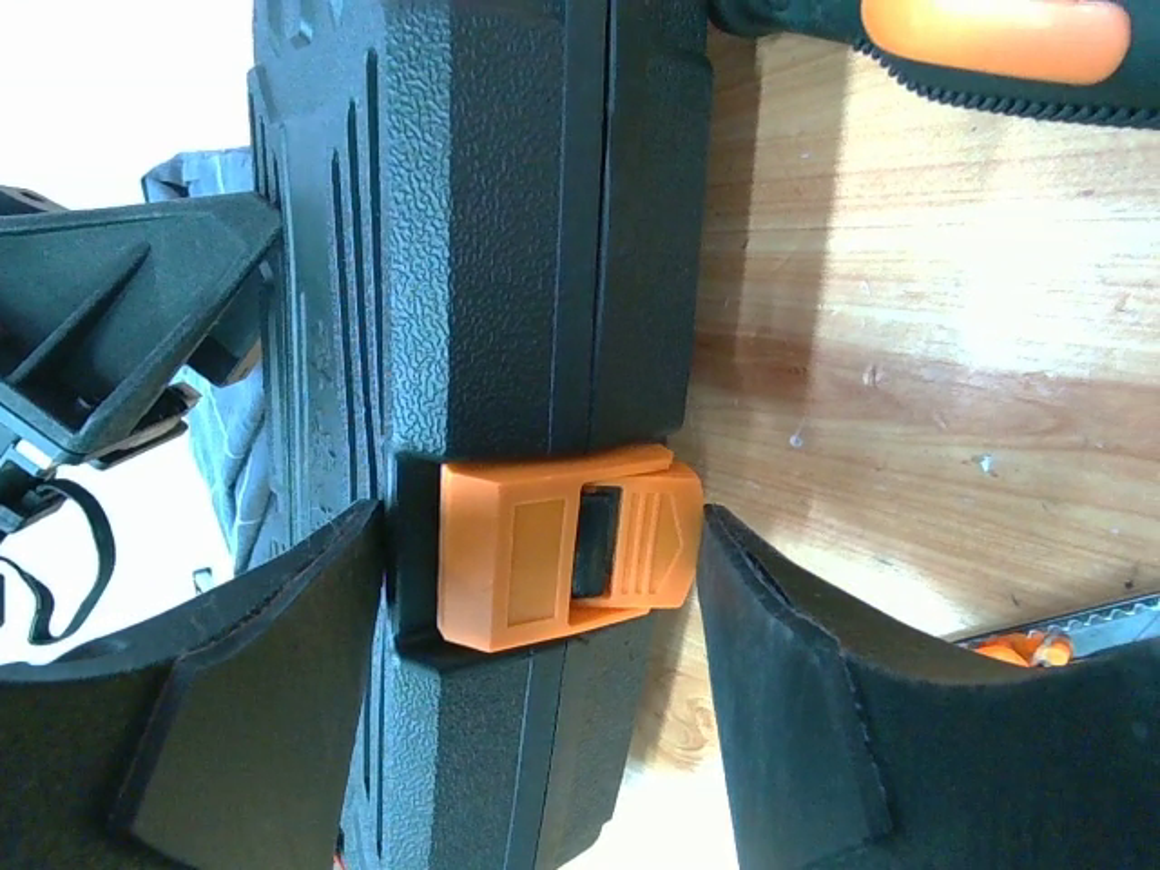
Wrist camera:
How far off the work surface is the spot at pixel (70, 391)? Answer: 118 mm
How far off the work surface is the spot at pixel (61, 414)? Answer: 121 mm
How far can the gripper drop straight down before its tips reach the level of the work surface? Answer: 51 mm
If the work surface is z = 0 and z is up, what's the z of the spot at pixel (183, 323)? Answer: 93 mm
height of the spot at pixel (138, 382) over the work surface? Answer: 105 mm
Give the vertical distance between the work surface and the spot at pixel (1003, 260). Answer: 0 mm
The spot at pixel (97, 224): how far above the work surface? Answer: 107 mm
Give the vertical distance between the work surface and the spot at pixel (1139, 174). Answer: 0 mm
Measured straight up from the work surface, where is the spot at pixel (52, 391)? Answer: 122 mm
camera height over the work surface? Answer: 139 mm
